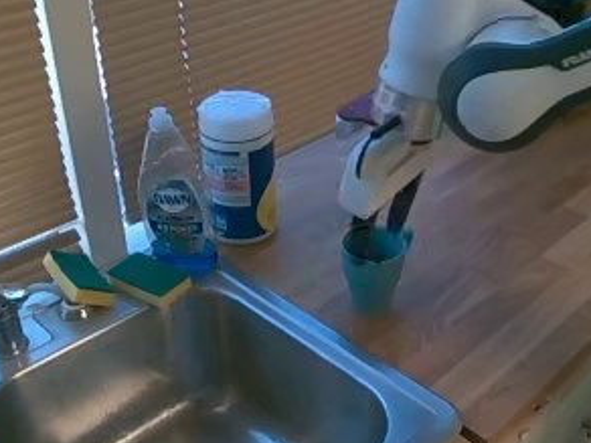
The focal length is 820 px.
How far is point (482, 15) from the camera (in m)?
0.77
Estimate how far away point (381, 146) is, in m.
0.82
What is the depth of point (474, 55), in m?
0.70
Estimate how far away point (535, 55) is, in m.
0.68
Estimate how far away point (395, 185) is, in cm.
87.4
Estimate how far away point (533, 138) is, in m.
0.71
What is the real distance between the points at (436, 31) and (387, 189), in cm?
17.6
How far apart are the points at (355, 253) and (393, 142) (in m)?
0.16
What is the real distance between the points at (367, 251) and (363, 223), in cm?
4.3
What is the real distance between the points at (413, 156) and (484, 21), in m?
0.17
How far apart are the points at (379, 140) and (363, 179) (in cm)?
4.2
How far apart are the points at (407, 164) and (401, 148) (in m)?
0.04
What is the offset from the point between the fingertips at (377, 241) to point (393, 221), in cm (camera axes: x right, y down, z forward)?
2.2, -2.3, 2.5
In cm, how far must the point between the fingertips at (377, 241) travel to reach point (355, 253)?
5.0
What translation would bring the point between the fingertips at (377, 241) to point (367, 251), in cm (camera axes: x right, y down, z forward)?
-1.6, 0.8, -5.1
